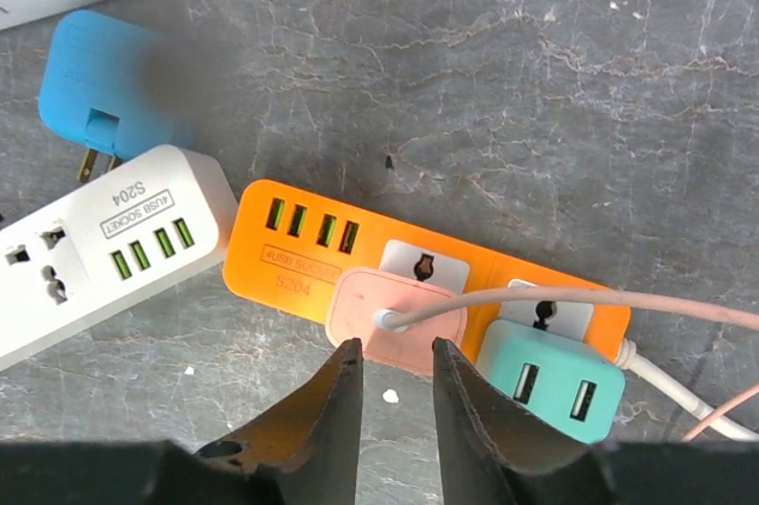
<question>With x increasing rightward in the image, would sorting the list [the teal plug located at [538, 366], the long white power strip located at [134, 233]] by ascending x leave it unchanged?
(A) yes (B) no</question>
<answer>B</answer>
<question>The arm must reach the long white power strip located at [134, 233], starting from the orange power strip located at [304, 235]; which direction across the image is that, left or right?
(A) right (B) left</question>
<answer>B</answer>
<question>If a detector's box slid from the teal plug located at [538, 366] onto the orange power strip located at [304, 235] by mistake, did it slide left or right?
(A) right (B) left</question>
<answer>B</answer>
